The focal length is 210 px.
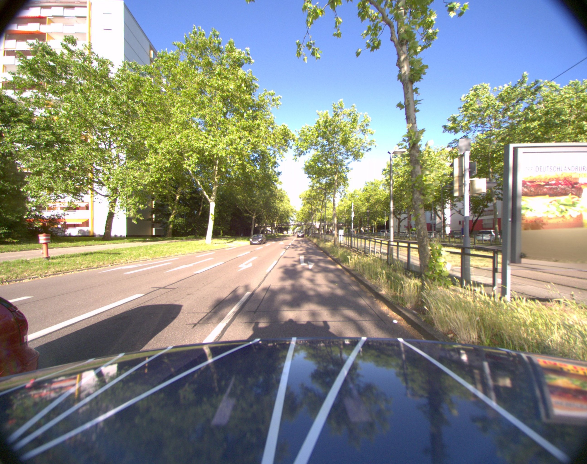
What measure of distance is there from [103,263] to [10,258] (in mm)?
4752

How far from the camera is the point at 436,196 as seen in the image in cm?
425

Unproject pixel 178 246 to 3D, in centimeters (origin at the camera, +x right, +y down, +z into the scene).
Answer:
(-1075, 111, 1900)

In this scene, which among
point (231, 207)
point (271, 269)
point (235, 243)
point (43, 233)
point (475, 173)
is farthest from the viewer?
point (231, 207)

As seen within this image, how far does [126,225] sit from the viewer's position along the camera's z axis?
3491cm

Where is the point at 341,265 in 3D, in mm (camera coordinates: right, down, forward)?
(2059, 1383, 9124)

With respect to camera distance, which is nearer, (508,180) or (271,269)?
(508,180)

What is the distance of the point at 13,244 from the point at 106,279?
12.4 m

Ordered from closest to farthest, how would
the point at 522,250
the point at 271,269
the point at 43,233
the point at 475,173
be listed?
the point at 522,250 → the point at 475,173 → the point at 271,269 → the point at 43,233

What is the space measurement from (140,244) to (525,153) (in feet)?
83.3

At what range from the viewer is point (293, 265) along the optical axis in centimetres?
1036

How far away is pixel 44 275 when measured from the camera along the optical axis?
26.9ft

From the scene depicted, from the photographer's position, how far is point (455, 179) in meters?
5.79

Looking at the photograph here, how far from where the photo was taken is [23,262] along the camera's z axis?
31.0ft

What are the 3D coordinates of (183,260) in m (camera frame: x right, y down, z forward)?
(-7.20, 1.73, 13.39)

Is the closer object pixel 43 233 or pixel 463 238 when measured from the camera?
pixel 463 238

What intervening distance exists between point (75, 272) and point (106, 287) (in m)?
3.98

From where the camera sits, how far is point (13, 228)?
1423 cm

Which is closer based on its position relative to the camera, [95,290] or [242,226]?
[95,290]

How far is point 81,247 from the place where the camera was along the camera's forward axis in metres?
16.0

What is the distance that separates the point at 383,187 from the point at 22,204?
53283 mm

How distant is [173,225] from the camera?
31864 millimetres

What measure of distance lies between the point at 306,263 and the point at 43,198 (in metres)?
19.9
